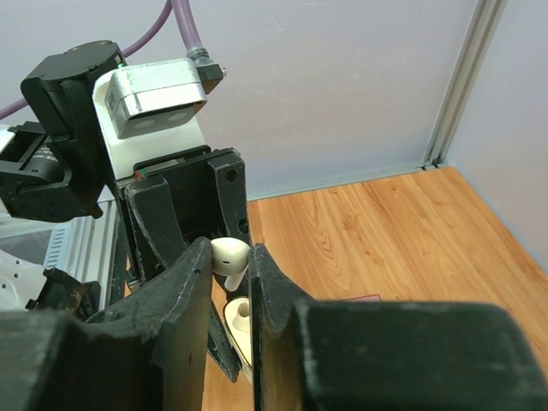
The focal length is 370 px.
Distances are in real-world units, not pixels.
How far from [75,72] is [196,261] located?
0.174m

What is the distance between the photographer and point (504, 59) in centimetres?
65.2

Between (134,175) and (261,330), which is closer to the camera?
(261,330)

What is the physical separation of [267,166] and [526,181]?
0.469m

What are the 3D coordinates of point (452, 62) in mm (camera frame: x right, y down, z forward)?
(338, -273, 720)

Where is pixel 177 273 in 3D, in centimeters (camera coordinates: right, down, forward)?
(-2.8, 2.0, 10.4)

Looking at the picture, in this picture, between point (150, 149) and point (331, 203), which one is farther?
point (331, 203)

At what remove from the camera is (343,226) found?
721 millimetres

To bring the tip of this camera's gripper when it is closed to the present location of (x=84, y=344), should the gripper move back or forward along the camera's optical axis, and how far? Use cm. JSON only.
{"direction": "back", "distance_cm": 11.3}

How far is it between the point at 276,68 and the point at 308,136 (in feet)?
0.553

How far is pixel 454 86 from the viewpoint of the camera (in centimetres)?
74.8

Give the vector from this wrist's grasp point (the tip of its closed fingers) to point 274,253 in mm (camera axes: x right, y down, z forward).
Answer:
(17, 70, 532)

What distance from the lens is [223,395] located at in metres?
0.514

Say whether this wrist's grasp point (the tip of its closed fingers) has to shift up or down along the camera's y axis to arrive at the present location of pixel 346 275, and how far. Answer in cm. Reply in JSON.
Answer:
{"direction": "down", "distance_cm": 10.3}

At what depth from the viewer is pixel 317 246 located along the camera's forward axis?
2.261 ft

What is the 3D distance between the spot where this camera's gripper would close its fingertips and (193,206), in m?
0.085

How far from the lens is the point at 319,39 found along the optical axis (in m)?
0.630

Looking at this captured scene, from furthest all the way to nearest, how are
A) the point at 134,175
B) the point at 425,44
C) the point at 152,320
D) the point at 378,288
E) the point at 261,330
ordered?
the point at 425,44 → the point at 378,288 → the point at 134,175 → the point at 152,320 → the point at 261,330

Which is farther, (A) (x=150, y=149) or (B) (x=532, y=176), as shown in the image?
(B) (x=532, y=176)

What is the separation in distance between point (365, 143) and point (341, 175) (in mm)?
92

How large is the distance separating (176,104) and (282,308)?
0.405 ft

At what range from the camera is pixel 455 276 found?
25.22 inches

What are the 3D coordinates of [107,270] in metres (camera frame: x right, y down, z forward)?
(-0.311, 0.121, 0.662)

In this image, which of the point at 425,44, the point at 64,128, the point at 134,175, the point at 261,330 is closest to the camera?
the point at 261,330

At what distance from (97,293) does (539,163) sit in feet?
2.515

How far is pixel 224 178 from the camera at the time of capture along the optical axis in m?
0.214

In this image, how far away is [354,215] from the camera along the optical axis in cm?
73.9
